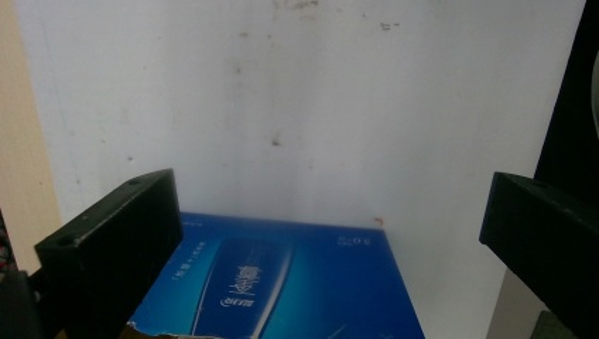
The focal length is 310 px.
Is the spot at column 318, row 184 farther from the camera than the box at column 283, row 281, or is it the other way around?
A: the box at column 283, row 281
B: the spot at column 318, row 184
-> B
Is the spot at column 318, row 21 farther from the camera than the spot at column 281, row 213, or is it the other way around?
A: the spot at column 281, row 213
B: the spot at column 318, row 21
-> A
Is the spot at column 86, row 202 farther from the camera than the spot at column 314, row 78, or is it the other way around?
A: the spot at column 314, row 78
B: the spot at column 86, row 202
-> B
How far into the scene is the spot at column 486, row 164, counting from the camera?
A: 18.5 cm
B: 46.7 cm
C: 11.6 cm
D: 29.4 cm
-> D
How far do you reckon the spot at column 486, row 164 is from the box at column 283, row 281?
A: 9.3 cm
B: 22.2 cm
C: 14.4 cm
D: 6.0 cm
-> B
Depth estimate for the spot at column 459, row 120, please.
A: 14.1 cm
B: 28.3 cm
C: 7.0 cm
-> B
